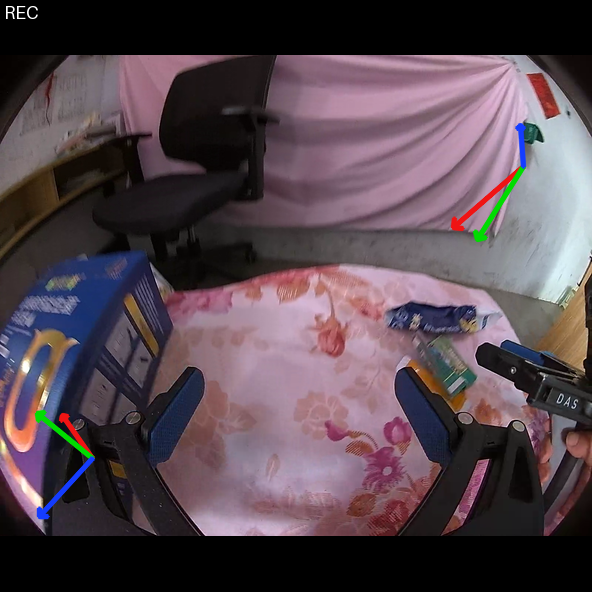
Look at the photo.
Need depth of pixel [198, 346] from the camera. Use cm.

15.9cm

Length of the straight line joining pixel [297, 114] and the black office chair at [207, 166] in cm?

39.7cm

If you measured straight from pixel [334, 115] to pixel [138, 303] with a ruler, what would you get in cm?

89.6cm

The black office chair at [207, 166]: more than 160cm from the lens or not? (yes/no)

no

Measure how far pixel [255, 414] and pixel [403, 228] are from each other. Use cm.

105.1cm

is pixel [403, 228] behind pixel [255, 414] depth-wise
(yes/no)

yes

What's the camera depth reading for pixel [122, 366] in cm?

9.7cm

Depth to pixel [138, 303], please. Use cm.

11.6cm

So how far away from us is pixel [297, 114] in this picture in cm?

62.1cm

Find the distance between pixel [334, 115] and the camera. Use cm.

61.8cm

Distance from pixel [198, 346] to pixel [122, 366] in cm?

6.7cm

